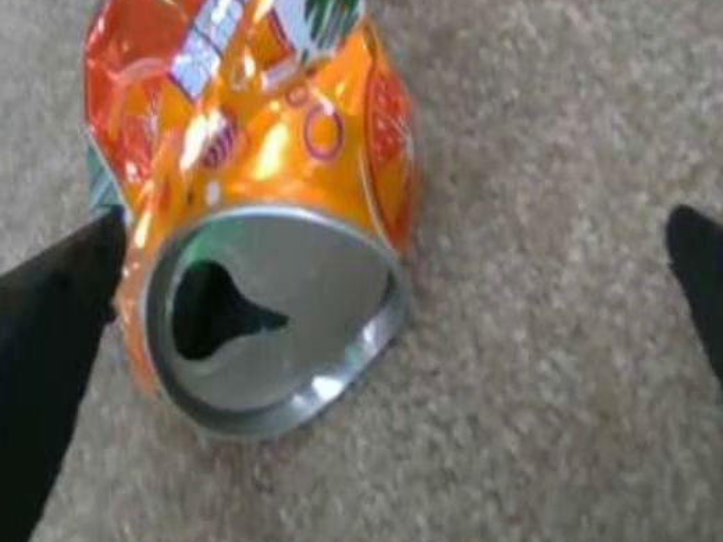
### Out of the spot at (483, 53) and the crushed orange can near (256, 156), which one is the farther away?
spot at (483, 53)

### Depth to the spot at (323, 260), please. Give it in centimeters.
13.3

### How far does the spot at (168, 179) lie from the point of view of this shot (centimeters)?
13.1

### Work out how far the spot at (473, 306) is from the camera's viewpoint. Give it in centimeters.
14.4

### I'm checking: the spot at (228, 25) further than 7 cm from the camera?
yes

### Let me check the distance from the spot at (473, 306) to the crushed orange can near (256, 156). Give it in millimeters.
52

